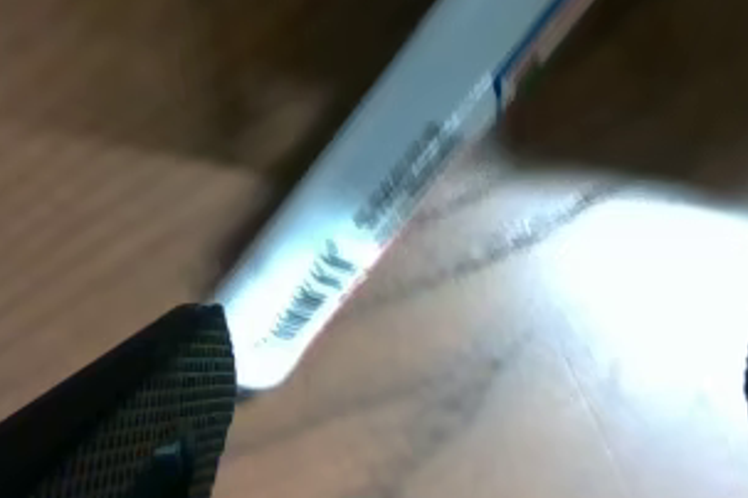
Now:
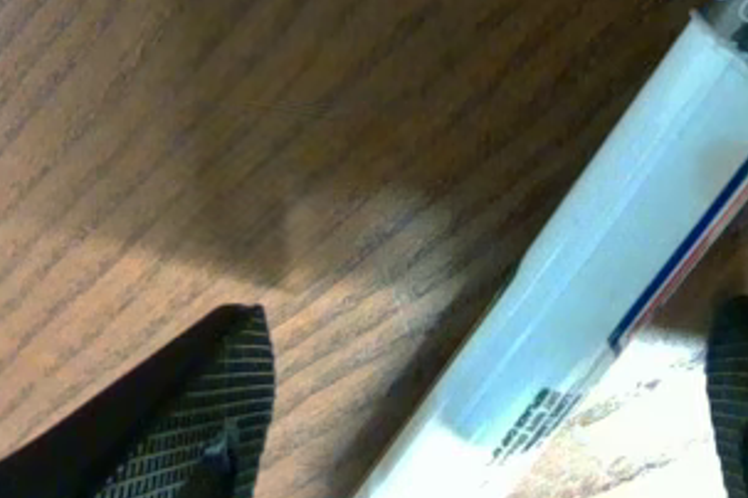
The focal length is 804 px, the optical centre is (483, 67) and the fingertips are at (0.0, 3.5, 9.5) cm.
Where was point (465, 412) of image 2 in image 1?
[353, 158]
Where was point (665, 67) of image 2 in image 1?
out of view
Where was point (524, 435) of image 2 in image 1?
[410, 173]
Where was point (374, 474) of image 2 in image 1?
[253, 251]
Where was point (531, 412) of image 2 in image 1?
[419, 148]
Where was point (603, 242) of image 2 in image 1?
out of view
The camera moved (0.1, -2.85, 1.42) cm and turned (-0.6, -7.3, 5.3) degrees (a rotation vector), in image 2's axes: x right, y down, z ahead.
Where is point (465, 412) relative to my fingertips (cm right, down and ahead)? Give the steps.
Match in image 1: (353, 158)
Lens distortion: small
With the camera's turn undone = (353, 158) rotated by (0.6, 7.3, -5.3) degrees = (465, 155)
Disparity in y = 155 - 412 = -257 px
Pixels from centre = 155 - 67 = 88 px
Depth = (focal length × move down - pixels from centre × move ahead) / disparity = (804 × (-2.85) - 88 × 1.42) / (-257) = (-2291.4 - 124.96) / (-257) = -2416.36 / (-257) = 9.4 cm
Right of the camera = (x - centre x) × depth / focal length = (465 - 483) × 9.4 / 804 = -0.2 cm
Down from the camera = (y - centre y) × depth / focal length = (412 - 67) × 9.4 / 804 = 4.0 cm
Offset = (right, down, depth) - fingertips = (-0.2, 4.0, 9.4) - (0.0, 3.5, 9.5) = (-0.2, 0.5, -0.1) cm
Is that point where the fingertips would close? yes
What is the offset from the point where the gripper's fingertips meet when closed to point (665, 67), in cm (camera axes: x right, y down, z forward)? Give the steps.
Match in image 1: out of view, so can't triangulate
Depth by eye ≈ 7.7 cm
Right of the camera = (x - centre x) × depth / focal length = (665 - 483) × 7.7 / 804 = 1.7 cm
Down from the camera = (y - centre y) × depth / focal length = (67 - 67) × 7.7 / 804 = 0.0 cm
Offset = (right, down, depth) - fingertips = (1.7, 0.0, 7.7) - (0.0, 3.5, 9.5) = (1.7, -3.5, -1.8) cm
Is that point where the fingertips would close? no
